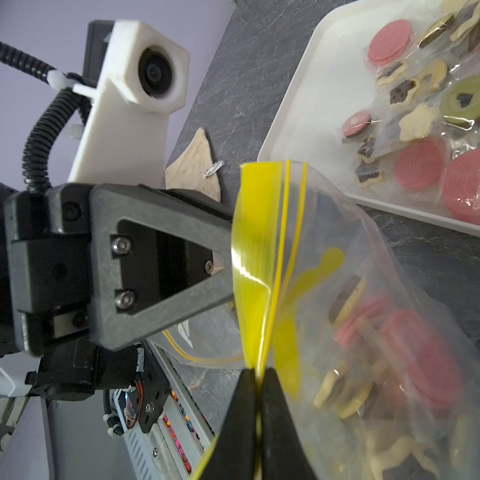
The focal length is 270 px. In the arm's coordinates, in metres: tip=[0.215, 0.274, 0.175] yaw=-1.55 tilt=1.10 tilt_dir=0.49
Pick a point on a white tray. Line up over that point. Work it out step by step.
White tray: pixel (331, 89)
Spot straight below the gripper: (399, 382)
Error right in the picture ~ -0.011 m
Error up in the picture ~ 0.305 m
Picture right, in the arm's axes = (cos(yaw), sin(yaw)) = (cos(-1.55), sin(-1.55)) = (0.021, -1.000)
Picture up, in the arm's axes = (-sin(yaw), cos(yaw)) = (1.000, 0.021)
Move = error right * picture right + error up * picture up = -0.011 * (0.021, -1.000) + 0.305 * (1.000, 0.021) = (0.305, 0.017) m
Target = tip + move = (0.215, 0.274) + (0.305, 0.017) = (0.520, 0.291) m
Length of the move = sqrt(0.305**2 + 0.017**2) = 0.305 m
Lined up to begin with (within 0.02 m)? 0.305 >= 0.02, so no
